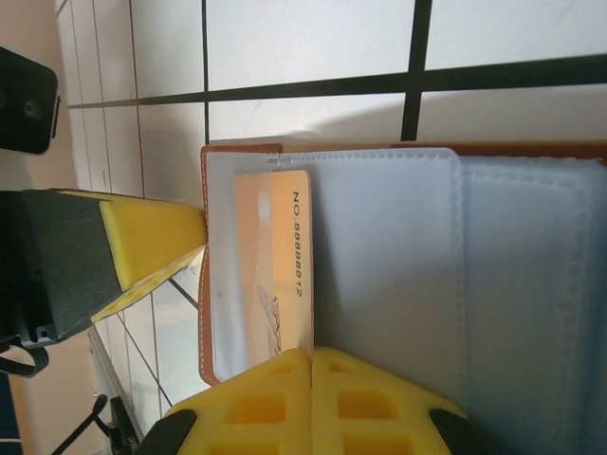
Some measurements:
In this picture, how far from the camera is the card holder at pixel (379, 246)? 7.6 cm
What's the 3D distance the card holder at pixel (379, 246) to the point at (67, 48)? 46.8 cm
Depth to the point at (316, 257), please. 9.3 cm
Between the point at (133, 245) and the point at (389, 49), what's closest to the camera? the point at (389, 49)
Camera distance of the point at (67, 48)? 40.1 cm
The point at (372, 286) and the point at (47, 132): which one is nearer to the camera? the point at (372, 286)
